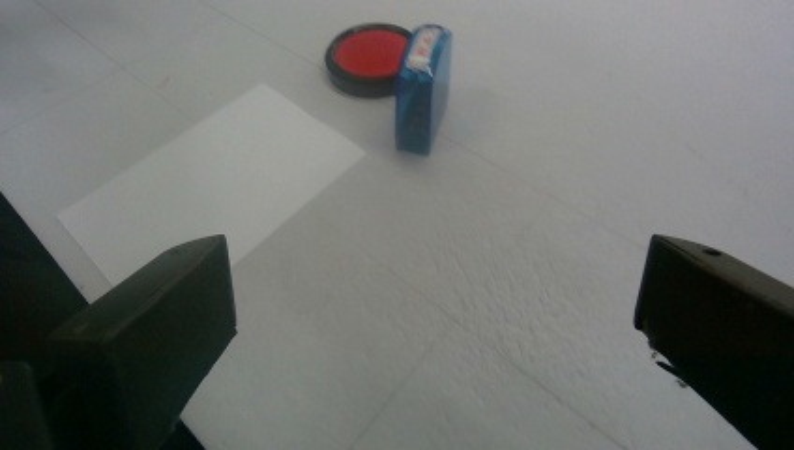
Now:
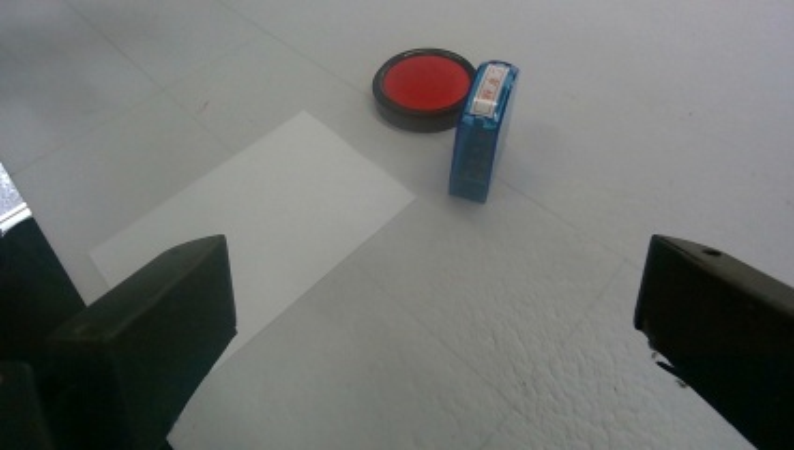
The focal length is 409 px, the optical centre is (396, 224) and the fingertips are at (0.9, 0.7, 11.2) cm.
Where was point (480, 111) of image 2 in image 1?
[415, 65]
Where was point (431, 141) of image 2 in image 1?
[379, 105]
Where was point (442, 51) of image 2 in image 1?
[388, 25]
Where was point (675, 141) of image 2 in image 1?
[595, 98]
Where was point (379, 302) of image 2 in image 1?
[334, 243]
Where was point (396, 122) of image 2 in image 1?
[347, 89]
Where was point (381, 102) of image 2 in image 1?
[333, 72]
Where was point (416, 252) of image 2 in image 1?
[367, 199]
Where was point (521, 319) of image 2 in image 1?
[460, 249]
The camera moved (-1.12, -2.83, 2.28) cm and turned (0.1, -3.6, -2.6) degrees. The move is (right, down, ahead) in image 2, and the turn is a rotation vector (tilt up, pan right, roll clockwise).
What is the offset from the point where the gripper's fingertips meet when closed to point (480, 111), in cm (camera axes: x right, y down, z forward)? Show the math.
Match in image 1: (415, 65)
Lens distortion: small
With the camera's turn undone = (415, 65) rotated by (-0.1, 3.6, 2.6) degrees = (448, 67)
Shift in y = 67 - 111 = -44 px
Pixels from centre = 67 - 224 = -157 px
Depth = (focal length * move down - pixels from centre * move ahead) / shift = (409 * (-2.83) - (-157) * 2.28) / (-44) = (-1157.47 - (-357.96)) / (-44) = -799.51 / (-44) = 18.2 cm
Right of the camera = (x - centre x) * depth / focal length = (480 - 396) * 18.2 / 409 = 3.7 cm
Down from the camera = (y - centre y) * depth / focal length = (111 - 224) * 18.2 / 409 = -5.0 cm
From the fingertips = (right, down, depth) - fingertips = (3.7, -5.0, 18.2) - (0.9, 0.7, 11.2) = (2.8, -5.7, 7.0) cm
Between the fingers? no
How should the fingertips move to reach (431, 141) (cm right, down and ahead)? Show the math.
Match in image 1: (379, 105)
Lens distortion: small
With the camera's turn undone = (379, 105) rotated by (-0.1, 3.6, 2.6) degrees = (410, 106)
Shift in y = 106 - 141 = -35 px
Pixels from centre = 106 - 224 = -118 px
Depth = (focal length * move down - pixels from centre * move ahead) / shift = (409 * (-2.83) - (-118) * 2.28) / (-35) = (-1157.47 - (-269.04)) / (-35) = -888.43 / (-35) = 25.4 cm
Right of the camera = (x - centre x) * depth / focal length = (431 - 396) * 25.4 / 409 = 2.2 cm
Down from the camera = (y - centre y) * depth / focal length = (141 - 224) * 25.4 / 409 = -5.2 cm
From the fingertips = (right, down, depth) - fingertips = (2.2, -5.2, 25.4) - (0.9, 0.7, 11.2) = (1.3, -5.9, 14.2) cm
Between the fingers? no
